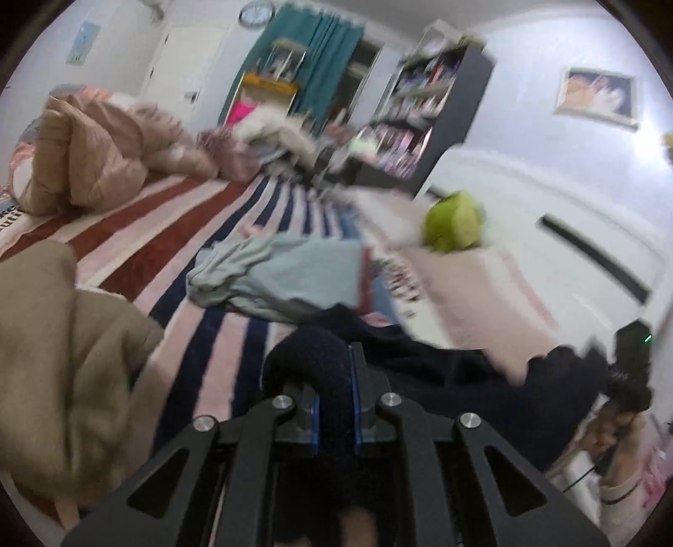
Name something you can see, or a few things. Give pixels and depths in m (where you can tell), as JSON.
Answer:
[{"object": "fuzzy dark navy garment", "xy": [442, 370]}, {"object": "green plush toy", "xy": [454, 225], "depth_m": 0.811}, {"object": "crumpled pale blue-grey garment", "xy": [274, 280], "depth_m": 0.388}]

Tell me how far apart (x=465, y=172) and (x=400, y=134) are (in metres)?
1.074

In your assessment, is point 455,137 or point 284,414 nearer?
point 284,414

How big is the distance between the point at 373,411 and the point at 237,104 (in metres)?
2.954

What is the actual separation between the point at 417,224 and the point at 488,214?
1.165 feet

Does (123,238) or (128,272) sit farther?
(123,238)

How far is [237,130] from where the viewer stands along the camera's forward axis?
1.484 m

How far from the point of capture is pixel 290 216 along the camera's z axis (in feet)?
2.818

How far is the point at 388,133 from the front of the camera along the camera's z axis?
2031 millimetres

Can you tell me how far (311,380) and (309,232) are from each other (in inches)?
28.62

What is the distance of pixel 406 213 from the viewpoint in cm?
113.1

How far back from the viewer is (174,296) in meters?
0.330

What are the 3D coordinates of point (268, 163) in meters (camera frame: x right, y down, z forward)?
(-0.486, -0.871, 1.687)

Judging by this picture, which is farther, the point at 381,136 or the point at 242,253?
the point at 381,136

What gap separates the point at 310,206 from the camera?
104.9 cm

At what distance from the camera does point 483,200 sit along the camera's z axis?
102.6 cm

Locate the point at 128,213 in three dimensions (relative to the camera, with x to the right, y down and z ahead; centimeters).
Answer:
(-49.3, -16.9, 45.0)

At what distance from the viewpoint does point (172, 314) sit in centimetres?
30.0
